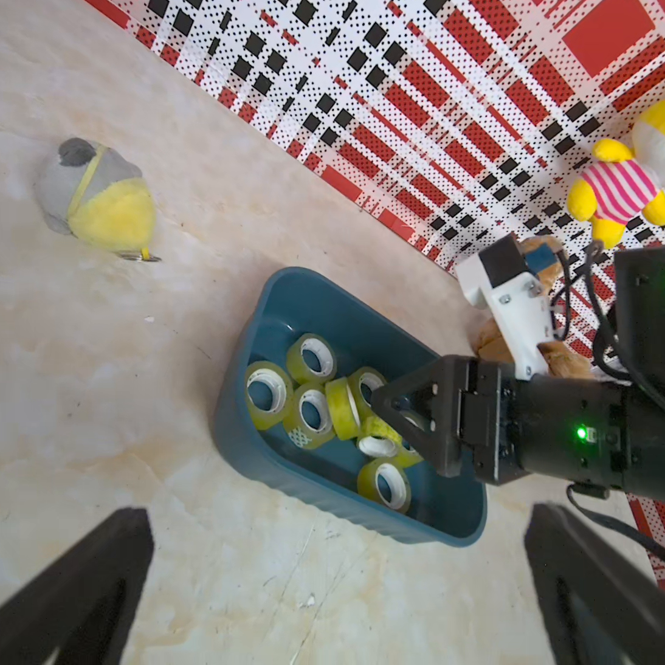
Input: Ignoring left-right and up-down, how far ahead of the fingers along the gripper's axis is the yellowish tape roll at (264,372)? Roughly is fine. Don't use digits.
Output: Twenty-one centimetres.
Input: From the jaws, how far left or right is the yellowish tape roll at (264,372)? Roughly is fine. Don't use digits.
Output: Left: six centimetres.
